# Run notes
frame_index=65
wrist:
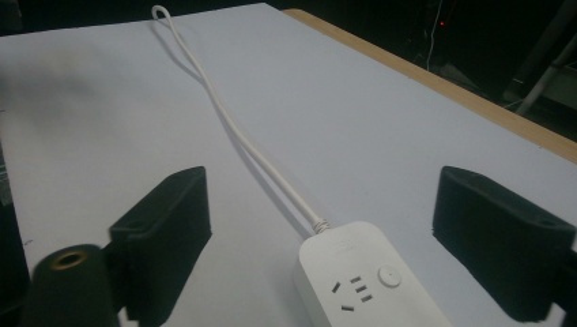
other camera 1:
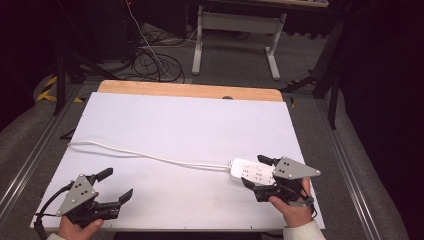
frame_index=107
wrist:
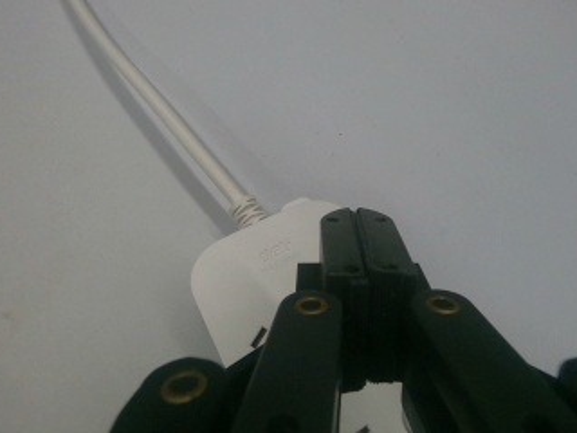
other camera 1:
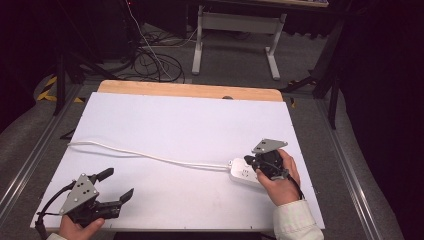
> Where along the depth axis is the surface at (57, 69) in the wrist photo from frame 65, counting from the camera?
roughly 38.2 cm
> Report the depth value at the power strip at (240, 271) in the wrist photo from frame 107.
roughly 13.8 cm
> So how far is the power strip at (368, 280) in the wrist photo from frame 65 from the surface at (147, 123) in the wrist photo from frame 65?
roughly 27.3 cm
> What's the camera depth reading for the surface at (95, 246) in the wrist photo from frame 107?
roughly 17.1 cm
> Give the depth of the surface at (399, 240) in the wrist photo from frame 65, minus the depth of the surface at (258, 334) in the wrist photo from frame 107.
11.4 cm
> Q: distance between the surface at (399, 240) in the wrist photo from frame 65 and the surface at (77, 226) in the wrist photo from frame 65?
roughly 25.5 cm
